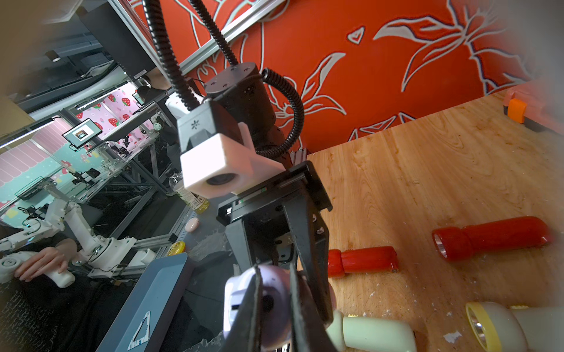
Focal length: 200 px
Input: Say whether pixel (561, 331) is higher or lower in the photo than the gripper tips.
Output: Lower.
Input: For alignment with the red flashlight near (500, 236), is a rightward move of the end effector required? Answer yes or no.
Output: Yes.
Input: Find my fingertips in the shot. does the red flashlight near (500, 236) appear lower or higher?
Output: Higher.
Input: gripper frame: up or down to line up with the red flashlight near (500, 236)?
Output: Down.
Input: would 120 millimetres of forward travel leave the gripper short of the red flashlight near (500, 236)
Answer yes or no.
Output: Yes.
